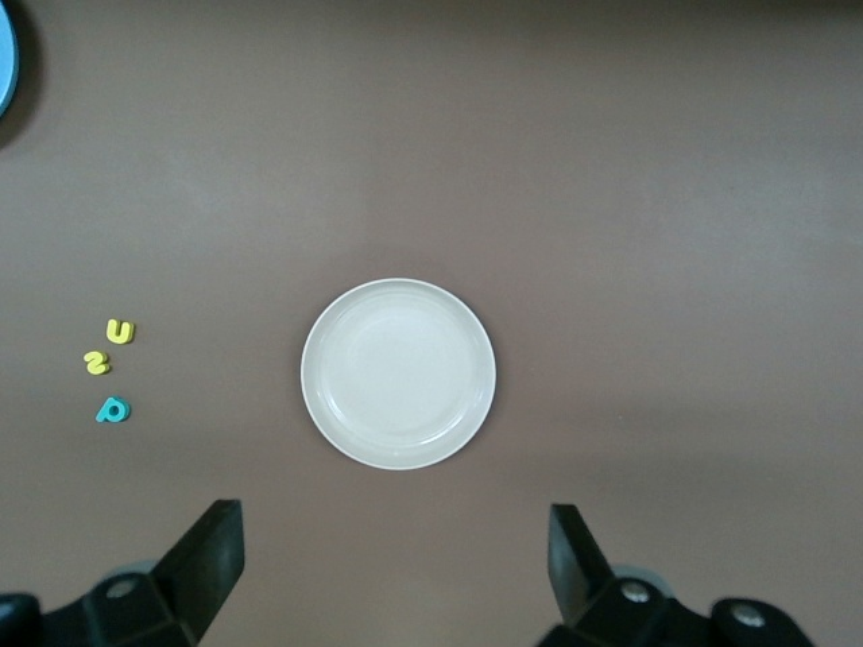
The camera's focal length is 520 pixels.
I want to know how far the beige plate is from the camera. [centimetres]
55.3
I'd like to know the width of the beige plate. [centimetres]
20.1
